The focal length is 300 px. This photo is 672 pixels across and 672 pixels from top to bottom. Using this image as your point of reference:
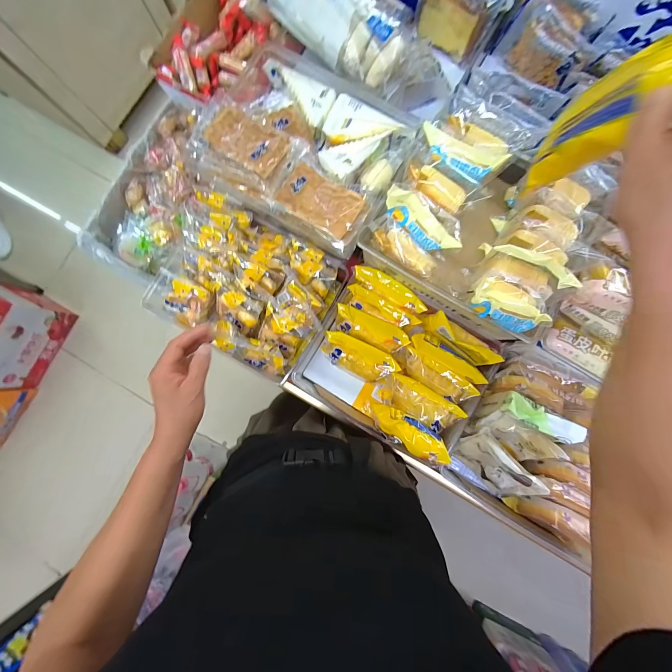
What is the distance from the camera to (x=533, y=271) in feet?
1.355

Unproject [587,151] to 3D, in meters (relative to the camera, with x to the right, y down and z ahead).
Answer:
(0.223, -0.164, 0.263)

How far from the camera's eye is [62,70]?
45.55 inches

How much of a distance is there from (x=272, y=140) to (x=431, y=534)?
591mm

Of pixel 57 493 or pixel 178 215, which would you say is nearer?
pixel 178 215

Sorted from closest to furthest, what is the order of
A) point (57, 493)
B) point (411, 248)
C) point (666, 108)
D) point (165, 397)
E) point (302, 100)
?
point (666, 108)
point (165, 397)
point (411, 248)
point (302, 100)
point (57, 493)

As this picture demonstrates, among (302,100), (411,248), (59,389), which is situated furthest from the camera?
(59,389)

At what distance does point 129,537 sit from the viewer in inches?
11.56

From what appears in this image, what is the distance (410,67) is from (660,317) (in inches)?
20.06

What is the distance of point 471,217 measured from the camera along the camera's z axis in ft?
1.606

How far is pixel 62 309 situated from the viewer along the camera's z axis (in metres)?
1.352

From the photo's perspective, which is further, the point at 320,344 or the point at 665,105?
the point at 320,344

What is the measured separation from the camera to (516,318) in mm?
401

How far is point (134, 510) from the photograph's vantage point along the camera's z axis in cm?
30.2

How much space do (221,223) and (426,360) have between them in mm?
429

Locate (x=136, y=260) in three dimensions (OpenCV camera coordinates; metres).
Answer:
(-0.431, -0.162, 0.639)

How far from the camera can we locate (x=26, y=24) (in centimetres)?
101.8

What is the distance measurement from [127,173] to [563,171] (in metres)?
0.777

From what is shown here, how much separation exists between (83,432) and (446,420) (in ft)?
6.727

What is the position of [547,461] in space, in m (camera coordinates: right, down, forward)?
(0.350, 0.207, 0.489)

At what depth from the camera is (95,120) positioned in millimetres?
1328

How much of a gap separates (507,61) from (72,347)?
1.907 metres

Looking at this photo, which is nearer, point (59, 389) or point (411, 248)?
point (411, 248)
